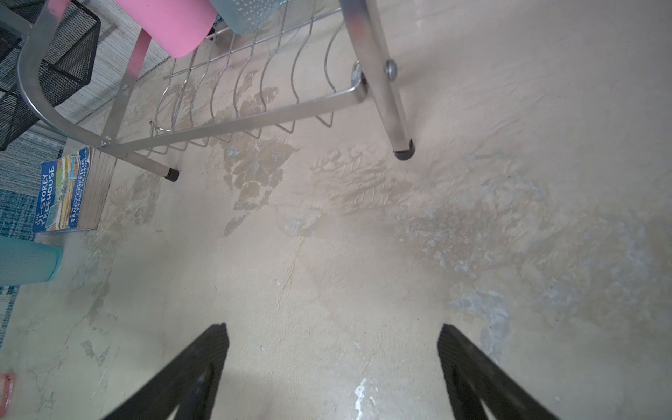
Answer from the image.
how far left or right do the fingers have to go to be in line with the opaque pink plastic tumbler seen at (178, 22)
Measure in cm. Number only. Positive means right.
-16.3
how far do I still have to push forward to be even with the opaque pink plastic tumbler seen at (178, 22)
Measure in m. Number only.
0.254
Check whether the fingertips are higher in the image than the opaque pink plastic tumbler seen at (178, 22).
no
